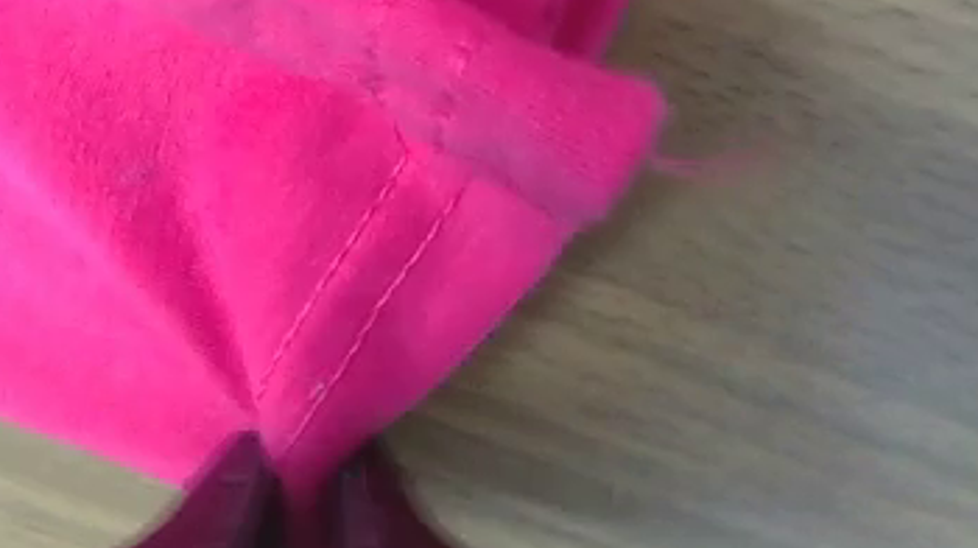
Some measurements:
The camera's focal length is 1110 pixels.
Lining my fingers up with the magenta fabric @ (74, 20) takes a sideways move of 26 millimetres to the left.
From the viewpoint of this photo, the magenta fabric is 128 millimetres away.
